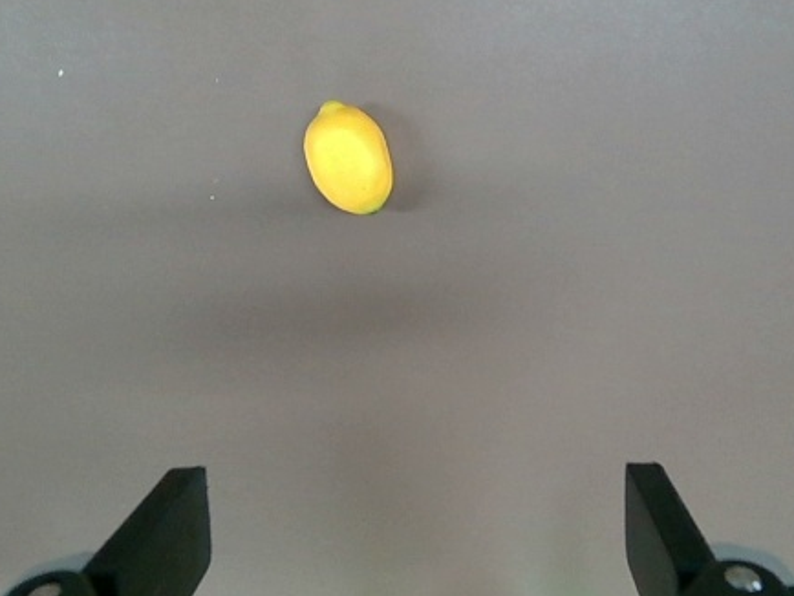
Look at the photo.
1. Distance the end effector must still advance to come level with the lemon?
14.9 inches
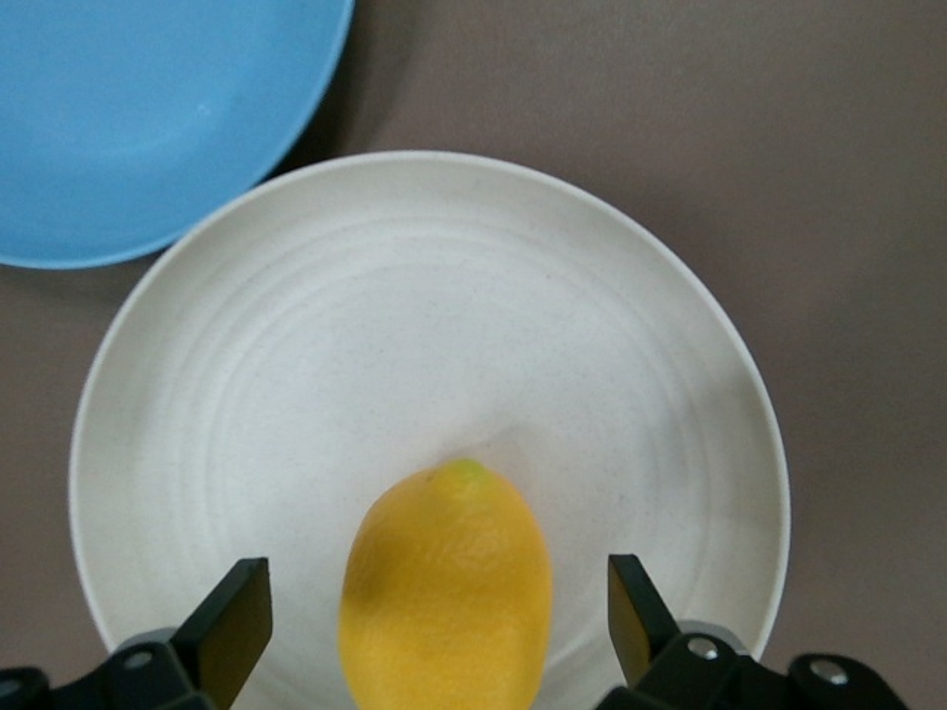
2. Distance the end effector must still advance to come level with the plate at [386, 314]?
1.2 inches
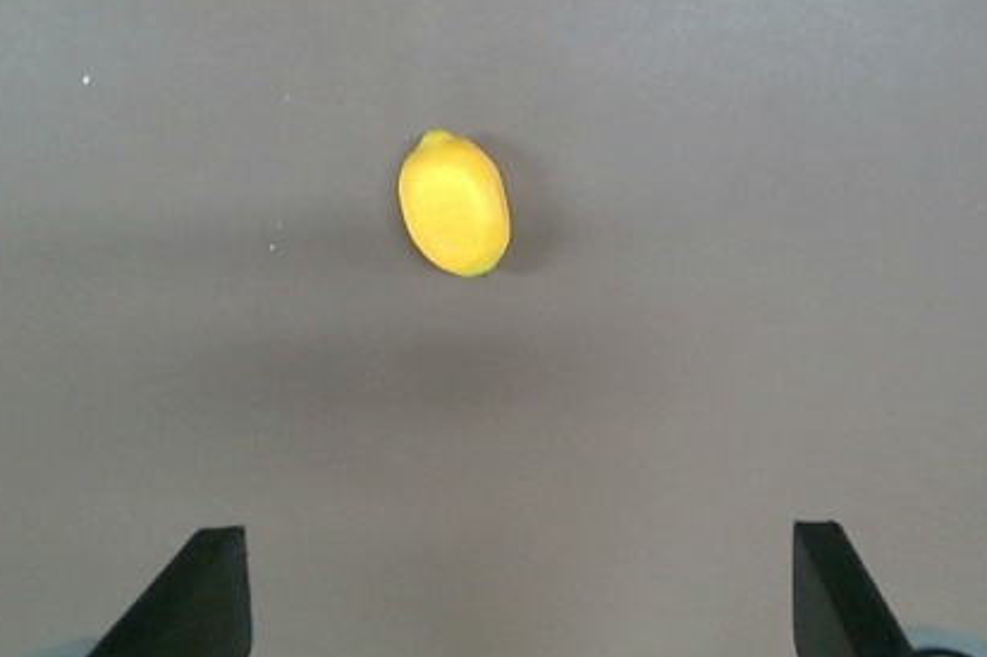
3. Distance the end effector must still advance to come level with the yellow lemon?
15.1 inches
